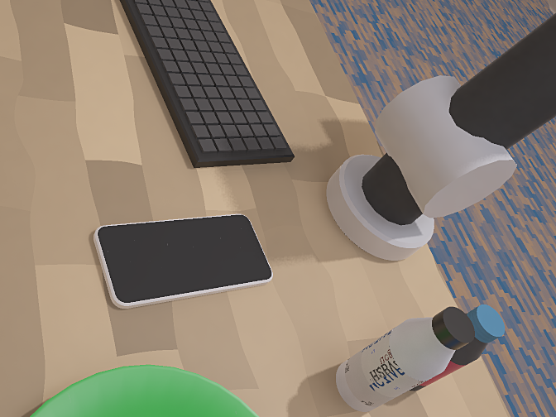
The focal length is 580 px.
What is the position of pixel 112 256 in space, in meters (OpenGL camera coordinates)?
(-0.139, -0.041, -0.480)

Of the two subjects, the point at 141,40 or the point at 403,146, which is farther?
the point at 141,40

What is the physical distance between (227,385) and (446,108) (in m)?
0.332

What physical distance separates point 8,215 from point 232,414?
9.51 inches

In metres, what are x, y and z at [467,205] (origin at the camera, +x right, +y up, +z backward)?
(0.202, 0.003, -0.627)

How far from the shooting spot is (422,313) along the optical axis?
25.09 inches

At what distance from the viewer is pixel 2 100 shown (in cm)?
52.7

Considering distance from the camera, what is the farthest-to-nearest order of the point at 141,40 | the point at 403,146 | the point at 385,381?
the point at 141,40 > the point at 403,146 > the point at 385,381

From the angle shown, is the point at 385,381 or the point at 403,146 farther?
the point at 403,146

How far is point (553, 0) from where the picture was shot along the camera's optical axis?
0.644 metres

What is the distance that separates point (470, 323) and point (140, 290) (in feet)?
0.865

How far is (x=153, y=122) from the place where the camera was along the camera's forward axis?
1.986 ft

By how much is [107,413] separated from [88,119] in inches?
11.46

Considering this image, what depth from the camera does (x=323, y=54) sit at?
0.856 meters

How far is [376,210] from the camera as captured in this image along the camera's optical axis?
641 millimetres

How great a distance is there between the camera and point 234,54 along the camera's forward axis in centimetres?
72.2

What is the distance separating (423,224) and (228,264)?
25.3cm

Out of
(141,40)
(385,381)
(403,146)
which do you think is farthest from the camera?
(141,40)

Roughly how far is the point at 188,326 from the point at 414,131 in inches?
11.34

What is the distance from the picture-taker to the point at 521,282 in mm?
1991

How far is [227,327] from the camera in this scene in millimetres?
506

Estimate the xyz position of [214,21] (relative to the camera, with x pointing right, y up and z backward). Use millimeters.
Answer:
(-81, 240, -739)
